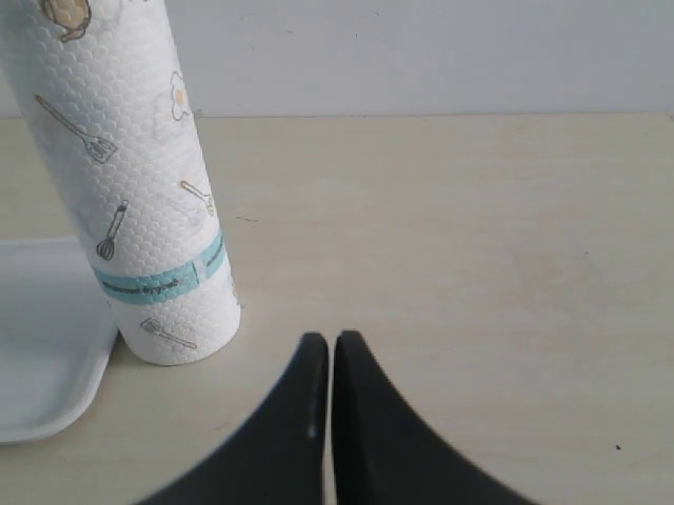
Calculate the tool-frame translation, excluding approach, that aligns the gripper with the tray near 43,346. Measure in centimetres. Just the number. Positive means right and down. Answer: [-19.8, 12.9]
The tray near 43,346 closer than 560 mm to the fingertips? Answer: Yep
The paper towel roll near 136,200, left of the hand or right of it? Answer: left
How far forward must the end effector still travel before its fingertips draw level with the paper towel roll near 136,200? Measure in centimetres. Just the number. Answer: 15.9
